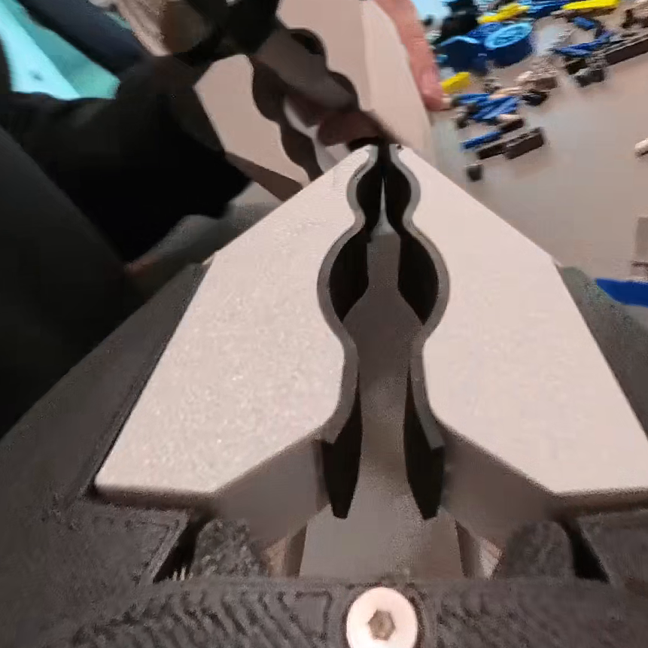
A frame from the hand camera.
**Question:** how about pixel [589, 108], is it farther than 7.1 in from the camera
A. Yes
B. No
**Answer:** A. Yes

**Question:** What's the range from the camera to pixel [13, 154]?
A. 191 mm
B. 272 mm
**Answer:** B. 272 mm

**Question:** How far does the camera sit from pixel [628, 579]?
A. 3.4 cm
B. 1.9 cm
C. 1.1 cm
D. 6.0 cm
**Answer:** D. 6.0 cm

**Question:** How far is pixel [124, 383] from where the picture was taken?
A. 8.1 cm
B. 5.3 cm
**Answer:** A. 8.1 cm

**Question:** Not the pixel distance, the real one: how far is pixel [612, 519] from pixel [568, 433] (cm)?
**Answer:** 1.0 cm

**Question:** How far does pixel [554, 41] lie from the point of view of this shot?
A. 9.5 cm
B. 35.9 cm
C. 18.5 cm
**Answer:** B. 35.9 cm

